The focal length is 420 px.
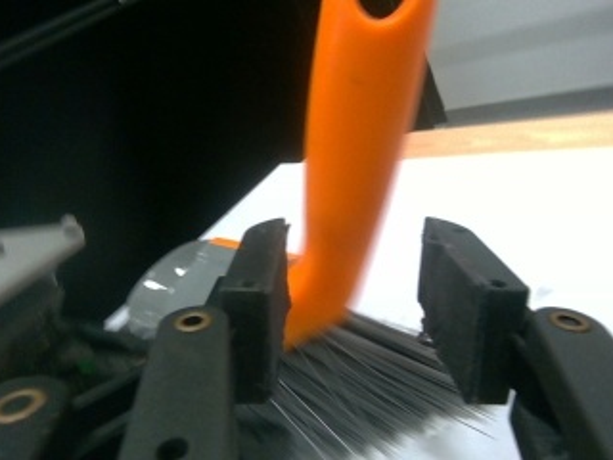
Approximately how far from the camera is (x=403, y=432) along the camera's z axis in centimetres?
23.0

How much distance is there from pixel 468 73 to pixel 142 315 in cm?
170.9

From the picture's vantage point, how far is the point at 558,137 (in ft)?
1.329

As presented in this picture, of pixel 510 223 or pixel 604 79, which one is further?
pixel 604 79

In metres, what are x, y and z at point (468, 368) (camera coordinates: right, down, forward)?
(0.030, 0.026, 0.077)

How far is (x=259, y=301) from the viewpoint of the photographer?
0.073m

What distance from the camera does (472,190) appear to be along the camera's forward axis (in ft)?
1.221

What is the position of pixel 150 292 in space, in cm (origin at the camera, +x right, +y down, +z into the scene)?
(-18.3, 7.3, 49.2)

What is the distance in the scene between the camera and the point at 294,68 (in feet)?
4.011

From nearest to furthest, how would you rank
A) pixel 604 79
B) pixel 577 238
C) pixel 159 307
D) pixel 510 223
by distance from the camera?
1. pixel 577 238
2. pixel 510 223
3. pixel 159 307
4. pixel 604 79

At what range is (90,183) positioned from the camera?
90.4 centimetres

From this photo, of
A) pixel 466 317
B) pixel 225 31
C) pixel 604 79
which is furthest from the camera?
pixel 604 79

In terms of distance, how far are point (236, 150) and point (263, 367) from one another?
3.577ft

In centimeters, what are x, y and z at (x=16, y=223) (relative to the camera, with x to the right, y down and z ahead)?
(-57.1, -1.3, 82.7)

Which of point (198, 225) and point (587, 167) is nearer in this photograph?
point (587, 167)

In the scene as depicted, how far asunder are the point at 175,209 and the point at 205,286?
1.995 ft

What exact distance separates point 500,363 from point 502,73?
186.5 centimetres

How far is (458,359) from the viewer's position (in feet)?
0.266

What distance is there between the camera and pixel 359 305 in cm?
32.6

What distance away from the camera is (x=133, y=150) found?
953 mm

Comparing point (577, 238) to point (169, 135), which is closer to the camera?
point (577, 238)

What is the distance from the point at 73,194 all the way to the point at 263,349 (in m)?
0.947

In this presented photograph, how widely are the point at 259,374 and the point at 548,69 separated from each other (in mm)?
1855
